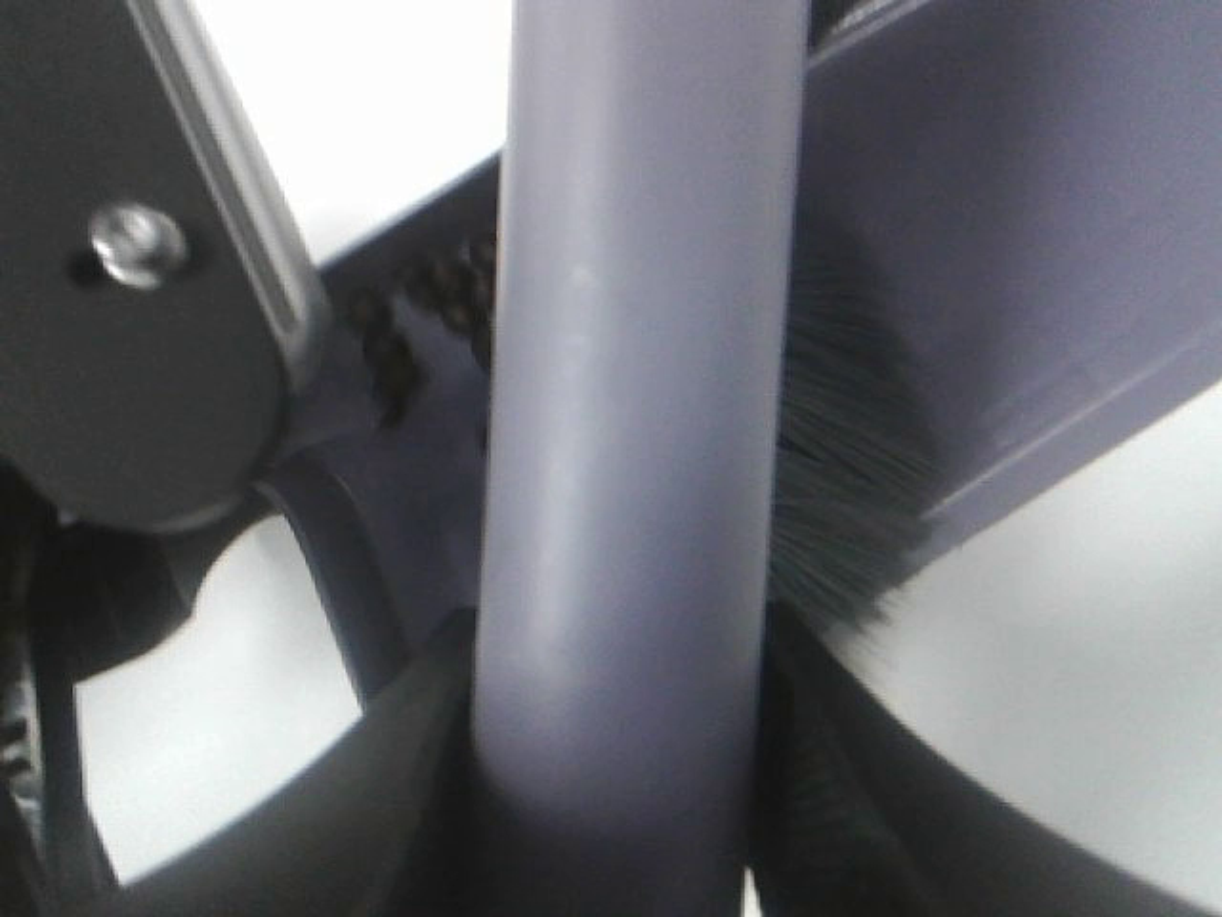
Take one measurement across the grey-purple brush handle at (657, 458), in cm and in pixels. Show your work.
Actual span ≈ 2.9 cm
Edges: (490, 449), (774, 465)
Span in the image = √((774 - 490)² + (465 - 449)²) = 284 px
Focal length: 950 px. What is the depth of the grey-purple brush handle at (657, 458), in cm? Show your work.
Distance from the camera = focal length × actual span / span in the image = 950 × 2.9 / 284 = 9.7 cm
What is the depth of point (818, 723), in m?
0.088
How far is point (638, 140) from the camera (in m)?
0.090
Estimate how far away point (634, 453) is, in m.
0.090
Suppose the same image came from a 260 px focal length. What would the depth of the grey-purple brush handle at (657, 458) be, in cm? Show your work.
Distance from the camera = focal length × actual span / span in the image = 260 × 2.9 / 284 = 2.7 cm
